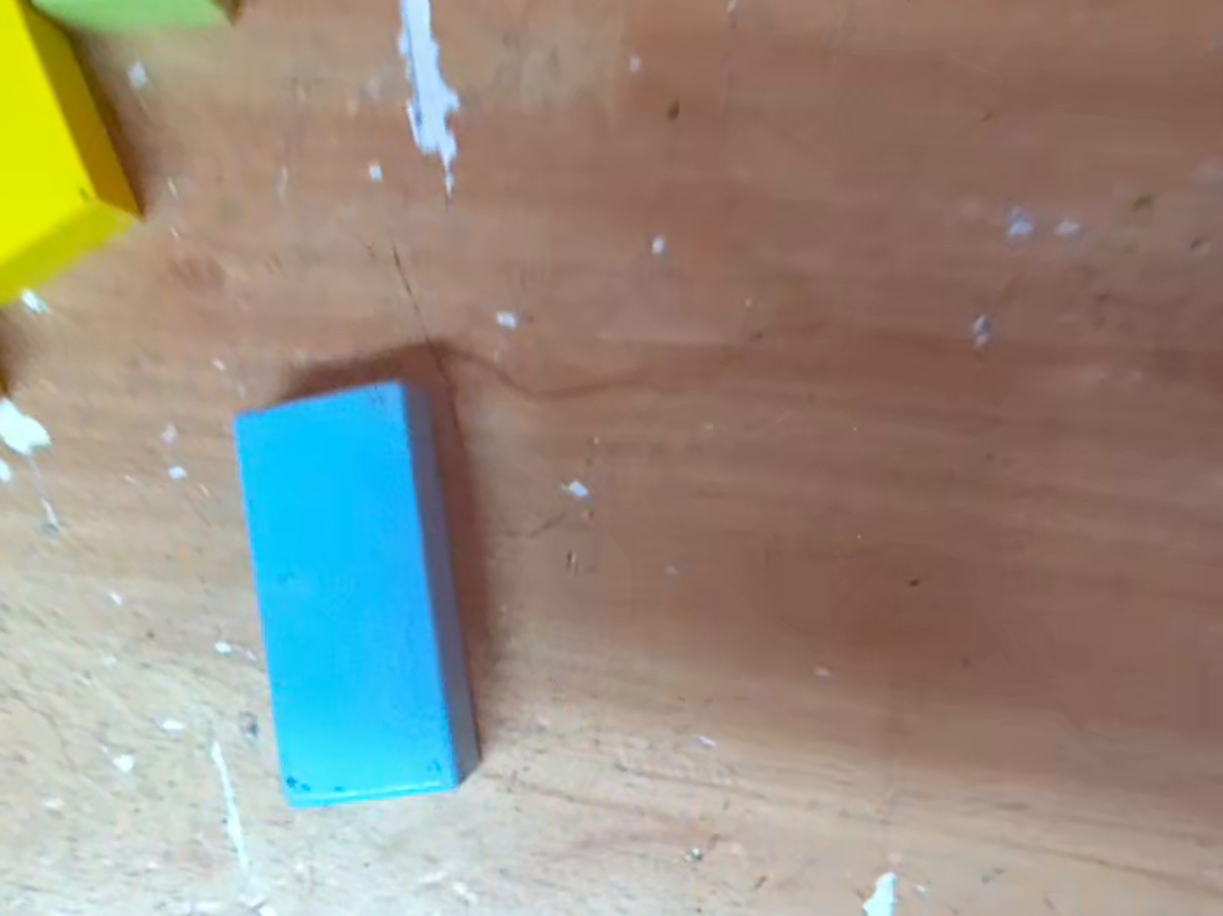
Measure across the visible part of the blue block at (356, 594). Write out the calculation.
True size ≈ 3.1 cm
Opposite edges: (259, 608), (456, 581)
Size in the image = sqrt((456 - 259)^2 + (608 - 581)^2) = 199 px
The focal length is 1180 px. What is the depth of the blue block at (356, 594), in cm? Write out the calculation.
Depth = focal length * true size / size in the image = 1180 * 3.1 / 199 = 18.4 cm
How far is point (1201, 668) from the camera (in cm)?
16.6
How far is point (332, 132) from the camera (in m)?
0.195
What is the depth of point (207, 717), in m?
0.202
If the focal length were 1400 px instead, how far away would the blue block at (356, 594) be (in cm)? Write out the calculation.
Depth = focal length * true size / size in the image = 1400 * 3.1 / 199 = 21.8 cm
